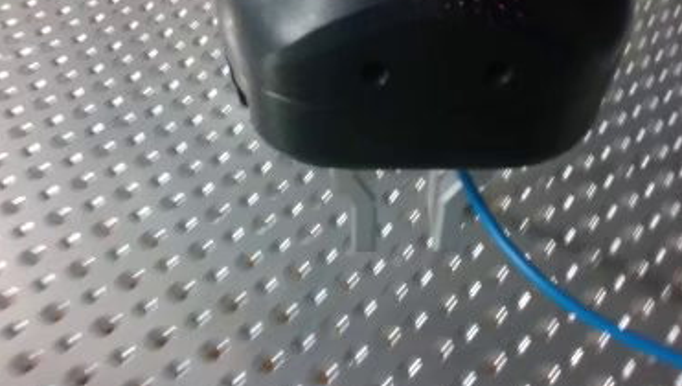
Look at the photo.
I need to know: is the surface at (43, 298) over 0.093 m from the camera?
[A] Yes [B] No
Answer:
A
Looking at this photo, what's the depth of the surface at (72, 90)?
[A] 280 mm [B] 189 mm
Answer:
A
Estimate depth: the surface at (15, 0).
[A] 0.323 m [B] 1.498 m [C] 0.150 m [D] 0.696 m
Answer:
A
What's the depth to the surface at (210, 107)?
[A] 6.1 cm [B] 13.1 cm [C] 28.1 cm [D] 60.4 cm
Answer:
C
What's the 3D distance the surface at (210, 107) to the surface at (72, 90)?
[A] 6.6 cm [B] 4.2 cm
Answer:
A
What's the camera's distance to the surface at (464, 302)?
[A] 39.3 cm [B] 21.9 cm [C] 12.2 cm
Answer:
B
